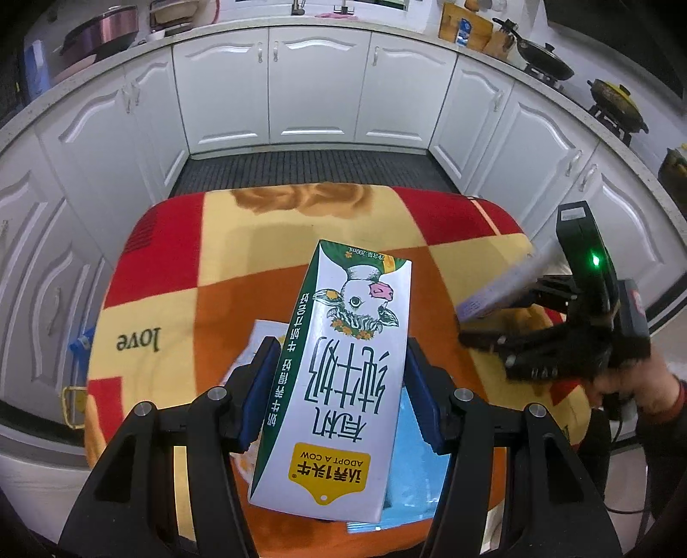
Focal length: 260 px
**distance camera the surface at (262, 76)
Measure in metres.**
0.92 m

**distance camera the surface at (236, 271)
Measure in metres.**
0.25 m

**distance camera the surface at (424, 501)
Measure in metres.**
0.13 m

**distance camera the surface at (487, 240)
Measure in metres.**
0.32 m

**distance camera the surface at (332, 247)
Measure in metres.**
0.13 m

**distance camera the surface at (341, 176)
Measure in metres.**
1.23 m

